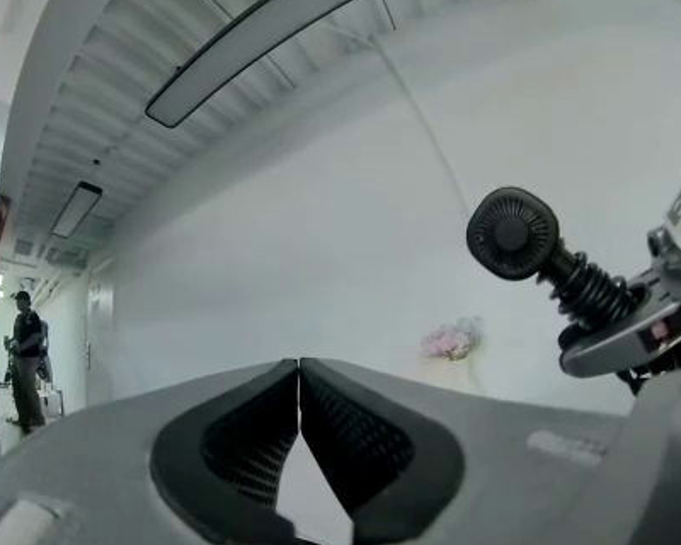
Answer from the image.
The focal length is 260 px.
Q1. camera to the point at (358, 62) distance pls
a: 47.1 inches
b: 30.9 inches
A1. a

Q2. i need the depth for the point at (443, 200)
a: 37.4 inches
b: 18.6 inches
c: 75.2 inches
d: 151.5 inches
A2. a

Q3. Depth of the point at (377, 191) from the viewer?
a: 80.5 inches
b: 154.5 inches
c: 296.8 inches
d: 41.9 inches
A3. d

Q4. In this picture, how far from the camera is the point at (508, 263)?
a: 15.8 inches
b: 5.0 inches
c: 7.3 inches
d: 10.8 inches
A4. c

